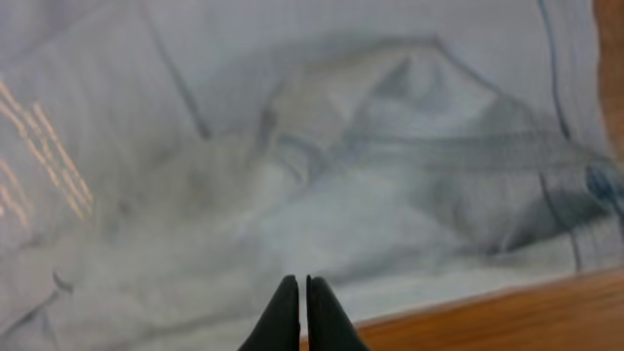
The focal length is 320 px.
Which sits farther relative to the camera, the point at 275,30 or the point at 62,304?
the point at 62,304

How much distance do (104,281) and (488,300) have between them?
0.733ft

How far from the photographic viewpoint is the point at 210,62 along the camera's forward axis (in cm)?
15.0

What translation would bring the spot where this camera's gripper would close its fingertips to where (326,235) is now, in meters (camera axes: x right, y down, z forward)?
(0.009, -0.003, 0.069)

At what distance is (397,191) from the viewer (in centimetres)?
15.2

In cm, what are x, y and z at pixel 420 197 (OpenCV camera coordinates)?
(5.3, 1.1, 15.1)

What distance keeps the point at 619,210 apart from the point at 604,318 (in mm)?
56

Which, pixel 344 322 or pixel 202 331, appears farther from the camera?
pixel 202 331

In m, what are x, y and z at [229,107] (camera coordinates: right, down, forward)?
(-0.039, -0.033, 0.155)

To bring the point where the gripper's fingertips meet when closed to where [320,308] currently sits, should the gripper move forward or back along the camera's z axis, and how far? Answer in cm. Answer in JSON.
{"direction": "back", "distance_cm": 2.4}

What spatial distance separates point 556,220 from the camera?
0.143m

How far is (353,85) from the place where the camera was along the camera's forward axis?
142 millimetres

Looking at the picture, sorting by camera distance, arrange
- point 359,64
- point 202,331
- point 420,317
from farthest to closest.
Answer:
point 202,331, point 420,317, point 359,64

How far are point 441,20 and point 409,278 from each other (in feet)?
0.400

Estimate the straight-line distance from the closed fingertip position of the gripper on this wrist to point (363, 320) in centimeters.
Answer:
9.6

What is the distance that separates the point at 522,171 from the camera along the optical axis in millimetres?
140

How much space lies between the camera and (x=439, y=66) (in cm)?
13.5

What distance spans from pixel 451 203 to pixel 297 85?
0.091 m

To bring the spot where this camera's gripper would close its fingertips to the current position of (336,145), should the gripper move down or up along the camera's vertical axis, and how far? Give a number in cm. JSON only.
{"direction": "up", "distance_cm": 4.8}

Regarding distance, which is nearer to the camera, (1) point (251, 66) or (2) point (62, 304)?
(1) point (251, 66)

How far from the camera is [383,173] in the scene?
15.1 centimetres

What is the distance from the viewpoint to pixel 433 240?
6.12 inches

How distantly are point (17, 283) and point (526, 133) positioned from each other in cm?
31.4

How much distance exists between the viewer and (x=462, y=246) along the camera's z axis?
0.154 m

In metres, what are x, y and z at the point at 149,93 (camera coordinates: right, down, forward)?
(-0.081, -0.041, 0.159)

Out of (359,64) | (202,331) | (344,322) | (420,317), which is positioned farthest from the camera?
(202,331)

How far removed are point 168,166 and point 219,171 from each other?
0.029 metres
